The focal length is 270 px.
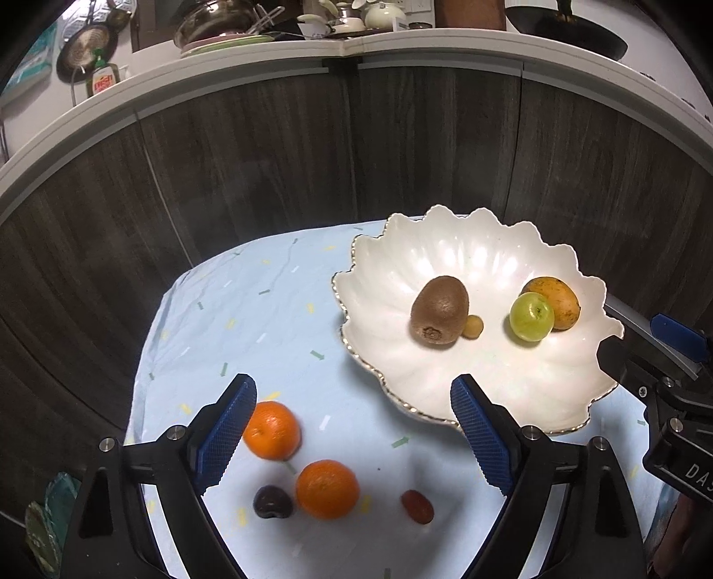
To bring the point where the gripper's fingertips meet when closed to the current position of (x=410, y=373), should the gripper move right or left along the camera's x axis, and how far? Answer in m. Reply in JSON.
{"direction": "right", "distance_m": 0.050}

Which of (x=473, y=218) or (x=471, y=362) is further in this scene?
(x=473, y=218)

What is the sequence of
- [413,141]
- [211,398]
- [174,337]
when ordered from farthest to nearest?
1. [413,141]
2. [174,337]
3. [211,398]

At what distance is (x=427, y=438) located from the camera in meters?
0.197

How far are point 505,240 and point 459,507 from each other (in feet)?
0.989

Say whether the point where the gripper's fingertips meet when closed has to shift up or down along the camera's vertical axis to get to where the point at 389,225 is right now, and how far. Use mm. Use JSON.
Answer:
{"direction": "up", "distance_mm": 122}

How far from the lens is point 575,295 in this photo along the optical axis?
0.731ft

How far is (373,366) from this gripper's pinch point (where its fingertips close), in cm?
6.9

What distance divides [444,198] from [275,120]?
1.228 ft

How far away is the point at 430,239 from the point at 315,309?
0.163 m

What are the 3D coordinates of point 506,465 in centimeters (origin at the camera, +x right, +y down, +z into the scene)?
(4.4, 4.7, 6.0)

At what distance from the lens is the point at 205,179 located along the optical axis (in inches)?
15.50

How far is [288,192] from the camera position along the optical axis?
540mm

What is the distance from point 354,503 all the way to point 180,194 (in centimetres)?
49.0

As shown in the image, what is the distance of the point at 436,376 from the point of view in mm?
230

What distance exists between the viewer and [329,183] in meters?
0.611

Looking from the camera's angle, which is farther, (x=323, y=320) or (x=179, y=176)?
(x=179, y=176)

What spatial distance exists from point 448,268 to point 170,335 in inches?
14.03

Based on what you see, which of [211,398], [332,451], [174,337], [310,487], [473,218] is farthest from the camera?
[473,218]

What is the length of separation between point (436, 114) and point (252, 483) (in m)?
0.594

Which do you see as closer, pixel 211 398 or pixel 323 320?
pixel 211 398

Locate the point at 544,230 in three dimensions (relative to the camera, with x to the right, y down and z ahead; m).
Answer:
(0.341, -0.128, 0.390)

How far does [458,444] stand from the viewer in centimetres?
19.0

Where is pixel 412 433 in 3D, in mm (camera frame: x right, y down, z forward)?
(49, 107, 203)

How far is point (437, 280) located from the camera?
0.239m

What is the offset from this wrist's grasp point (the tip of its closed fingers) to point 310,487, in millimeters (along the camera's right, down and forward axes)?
(-28, 87, 18)

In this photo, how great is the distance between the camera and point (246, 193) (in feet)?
1.539
